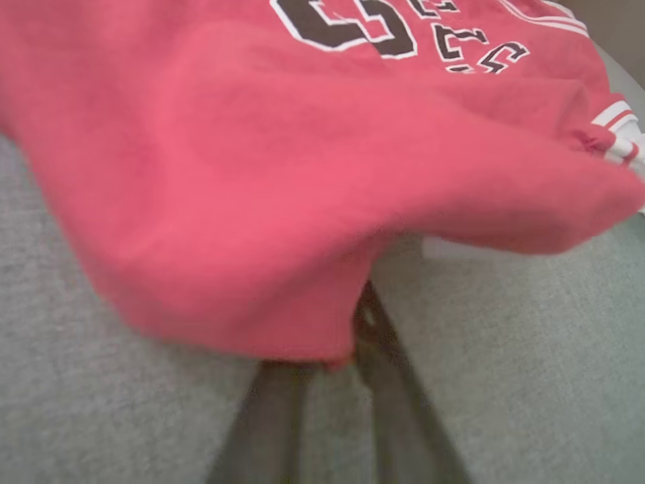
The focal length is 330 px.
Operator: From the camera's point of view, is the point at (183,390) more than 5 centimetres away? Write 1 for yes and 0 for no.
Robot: 1
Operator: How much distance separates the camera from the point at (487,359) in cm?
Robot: 11.9
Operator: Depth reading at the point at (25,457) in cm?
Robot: 6.4
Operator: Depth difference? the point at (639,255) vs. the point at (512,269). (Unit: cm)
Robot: 5.9
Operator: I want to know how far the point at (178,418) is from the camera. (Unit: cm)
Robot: 7.7
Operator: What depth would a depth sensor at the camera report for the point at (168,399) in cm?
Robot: 7.7
